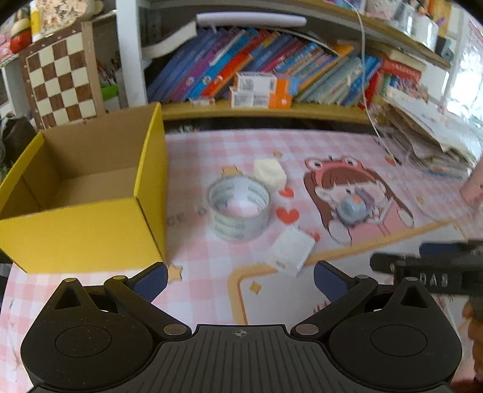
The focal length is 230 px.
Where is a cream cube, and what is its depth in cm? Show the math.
Location: (269, 173)
Opposite edges: (252, 174), (286, 174)
Apparent size = 286 − 252 = 34 px
Physical size ≈ 5.3 cm
Distance from the camera = focal length × physical size / apparent size = 230 × 5.3 / 34 = 35.9 cm
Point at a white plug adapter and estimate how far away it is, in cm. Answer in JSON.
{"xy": [290, 251], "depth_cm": 24.9}
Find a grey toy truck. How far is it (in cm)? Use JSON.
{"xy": [352, 209], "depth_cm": 29.2}
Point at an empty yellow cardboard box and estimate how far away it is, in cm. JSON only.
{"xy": [75, 230], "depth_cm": 17.6}
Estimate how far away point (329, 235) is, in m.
0.300
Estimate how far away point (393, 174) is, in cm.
42.4
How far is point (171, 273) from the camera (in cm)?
24.9
